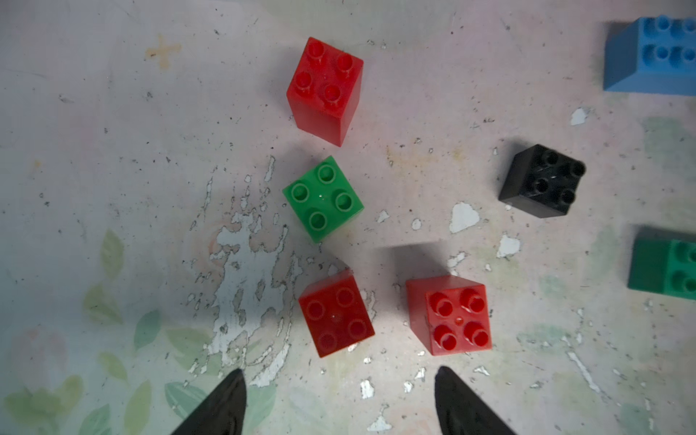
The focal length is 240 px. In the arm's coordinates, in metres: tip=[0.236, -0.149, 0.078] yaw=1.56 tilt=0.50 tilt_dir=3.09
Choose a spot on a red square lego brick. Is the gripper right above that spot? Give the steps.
Red square lego brick: pixel (332, 304)
Going straight down, the gripper lands at: (339, 339)
Offset right in the image ≈ -0.003 m
Offset up in the image ≈ 0.017 m
Image right, in the arm's axes = (cos(yaw), sin(yaw)) = (cos(1.56), sin(1.56)) = (0.011, 1.000)
Image up, in the arm's axes = (-sin(yaw), cos(yaw)) = (-1.000, 0.011)
Move = offset right · image right + offset up · image up = -0.003 · (0.011, 1.000) + 0.017 · (-1.000, 0.011) = (-0.017, -0.003) m
New position = tip + move = (0.236, -0.149) + (-0.017, -0.003) = (0.219, -0.152) m
Length of the move = √((-0.017)² + (-0.003)²) = 0.017 m
Lined up (within 0.02 m)? 0.017 < 0.02, so yes
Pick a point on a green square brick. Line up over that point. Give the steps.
Green square brick: pixel (322, 198)
Going straight down, the gripper lands at: (339, 339)
Offset right in the image ≈ -0.009 m
Offset up in the image ≈ 0.068 m
Image right, in the arm's axes = (cos(yaw), sin(yaw)) = (cos(1.56), sin(1.56)) = (0.011, 1.000)
Image up, in the arm's axes = (-sin(yaw), cos(yaw)) = (-1.000, 0.011)
Move = offset right · image right + offset up · image up = -0.009 · (0.011, 1.000) + 0.068 · (-1.000, 0.011) = (-0.068, -0.008) m
New position = tip + move = (0.236, -0.149) + (-0.068, -0.008) = (0.168, -0.157) m
Length of the move = √((-0.068)² + (-0.008)²) = 0.068 m
Already lined up (within 0.02 m)? 0.068 ≥ 0.02, so no
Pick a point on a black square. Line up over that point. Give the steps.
Black square: pixel (545, 175)
Going straight down, the gripper lands at: (339, 339)
Offset right in the image ≈ 0.122 m
Offset up in the image ≈ 0.083 m
Image right, in the arm's axes = (cos(yaw), sin(yaw)) = (cos(1.56), sin(1.56)) = (0.011, 1.000)
Image up, in the arm's axes = (-sin(yaw), cos(yaw)) = (-1.000, 0.011)
Move = offset right · image right + offset up · image up = 0.122 · (0.011, 1.000) + 0.083 · (-1.000, 0.011) = (-0.082, 0.123) m
New position = tip + move = (0.236, -0.149) + (-0.082, 0.123) = (0.154, -0.026) m
Length of the move = √((-0.082)² + 0.123²) = 0.148 m
Already lined up (within 0.02 m)? 0.148 ≥ 0.02, so no
